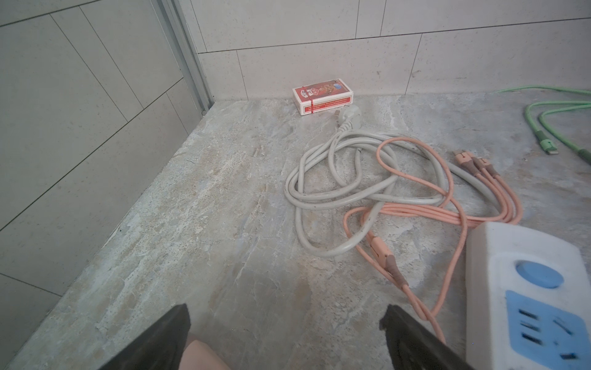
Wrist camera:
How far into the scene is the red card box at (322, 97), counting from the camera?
Around 0.334m
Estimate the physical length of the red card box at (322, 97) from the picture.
Around 0.092m
